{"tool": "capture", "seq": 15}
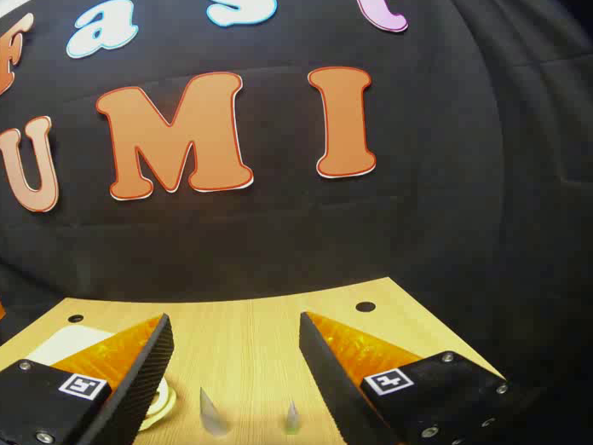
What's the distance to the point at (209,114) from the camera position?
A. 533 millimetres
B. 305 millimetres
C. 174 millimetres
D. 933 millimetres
A
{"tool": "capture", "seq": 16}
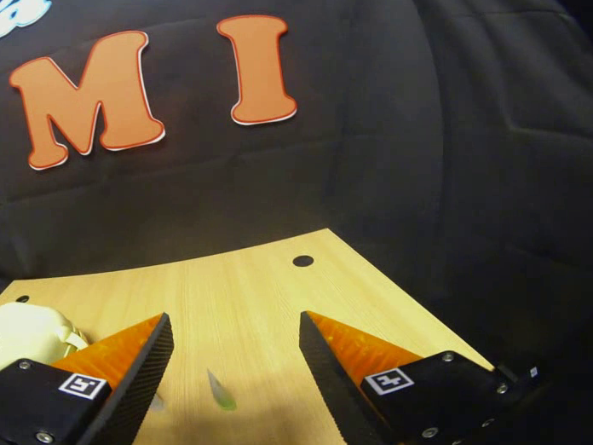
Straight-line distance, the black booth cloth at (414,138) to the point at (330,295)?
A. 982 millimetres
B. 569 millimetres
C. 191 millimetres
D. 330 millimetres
B
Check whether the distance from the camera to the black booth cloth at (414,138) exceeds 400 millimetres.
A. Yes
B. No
A
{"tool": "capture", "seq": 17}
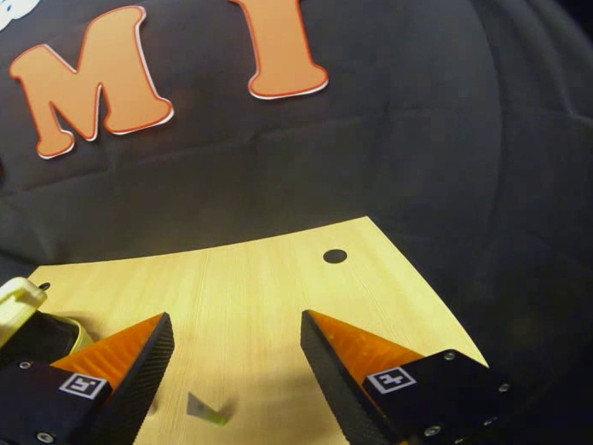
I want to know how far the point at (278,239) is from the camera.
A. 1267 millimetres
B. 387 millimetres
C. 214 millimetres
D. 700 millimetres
D
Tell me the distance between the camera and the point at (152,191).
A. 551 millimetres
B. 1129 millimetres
A
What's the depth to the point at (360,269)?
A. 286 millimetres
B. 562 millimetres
B
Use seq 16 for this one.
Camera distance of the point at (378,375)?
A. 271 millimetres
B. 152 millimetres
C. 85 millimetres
C
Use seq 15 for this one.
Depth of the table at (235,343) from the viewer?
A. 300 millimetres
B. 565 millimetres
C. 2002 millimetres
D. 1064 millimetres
B
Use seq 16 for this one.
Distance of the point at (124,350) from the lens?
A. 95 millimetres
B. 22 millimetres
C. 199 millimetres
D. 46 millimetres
A
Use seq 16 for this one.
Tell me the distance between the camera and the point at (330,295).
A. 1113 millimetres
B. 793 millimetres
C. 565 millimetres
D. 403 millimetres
C
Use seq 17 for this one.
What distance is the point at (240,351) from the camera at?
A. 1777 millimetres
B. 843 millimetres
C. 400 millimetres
C
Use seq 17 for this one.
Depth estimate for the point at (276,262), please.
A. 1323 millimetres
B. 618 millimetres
B
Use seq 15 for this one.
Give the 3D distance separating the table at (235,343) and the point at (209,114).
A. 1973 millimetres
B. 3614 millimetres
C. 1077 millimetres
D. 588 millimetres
D
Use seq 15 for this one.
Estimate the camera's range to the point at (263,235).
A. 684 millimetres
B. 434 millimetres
A
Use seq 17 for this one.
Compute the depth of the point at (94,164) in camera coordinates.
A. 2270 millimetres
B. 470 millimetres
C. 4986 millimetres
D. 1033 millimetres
B
